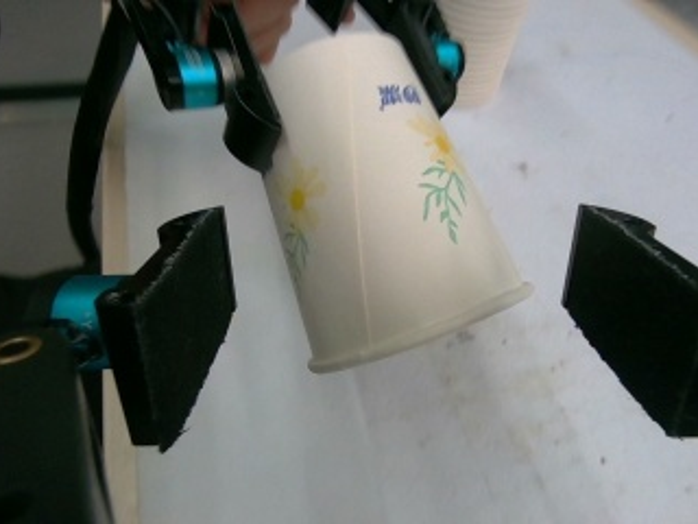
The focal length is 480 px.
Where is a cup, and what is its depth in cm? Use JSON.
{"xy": [402, 267], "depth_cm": 10.8}
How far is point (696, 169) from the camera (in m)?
0.344
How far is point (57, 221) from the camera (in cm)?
105.7
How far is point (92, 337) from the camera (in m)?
0.077
